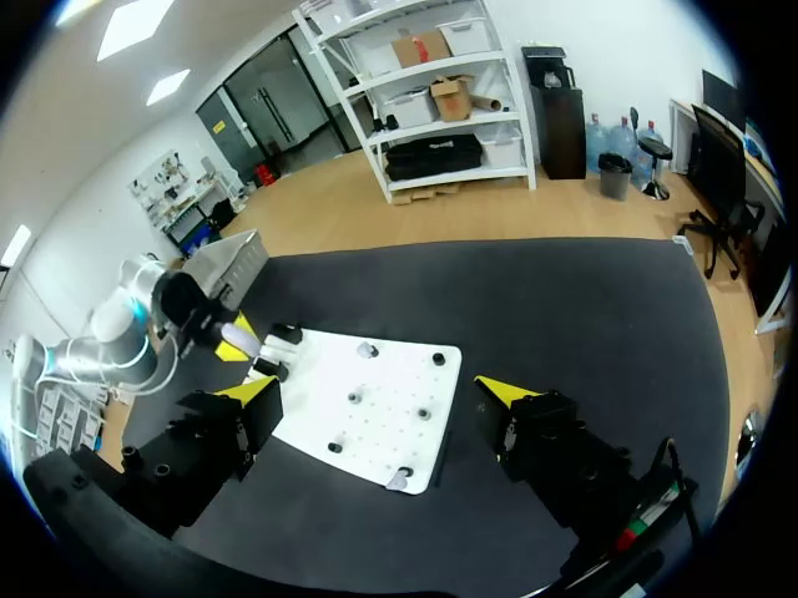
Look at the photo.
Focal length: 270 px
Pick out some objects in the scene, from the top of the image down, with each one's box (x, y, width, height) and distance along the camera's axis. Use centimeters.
- cardboard box: [430, 76, 43, 46]; 123.6 cm
- white storage bin: [385, 86, 53, 42]; 141.2 cm
- black cabinet: [531, 86, 55, 93]; 115.1 cm
- white metal shelf: [368, 108, 151, 39]; 133.2 cm
- white storage bin: [475, 125, 49, 43]; 148.4 cm
- black bag: [387, 133, 96, 48]; 183.8 cm
- white metal shelf: [388, 166, 139, 26]; 168.2 cm
- black bag: [208, 199, 28, 33]; 375.8 cm
- white plastic basket: [182, 230, 86, 79]; 50.4 cm
- white perforated board: [261, 329, 200, 166]; 26.1 cm

